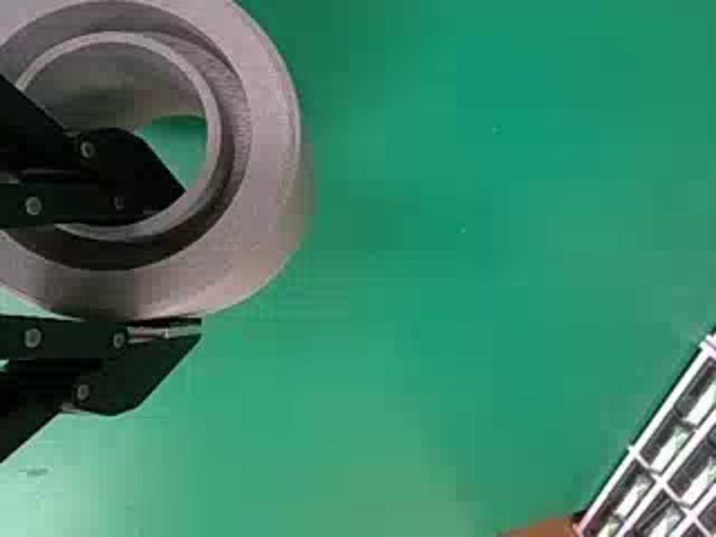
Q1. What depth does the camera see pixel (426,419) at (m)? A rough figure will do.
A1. 0.39 m.

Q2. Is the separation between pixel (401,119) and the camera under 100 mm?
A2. Nope.

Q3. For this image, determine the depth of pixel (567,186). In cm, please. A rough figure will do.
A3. 31 cm.

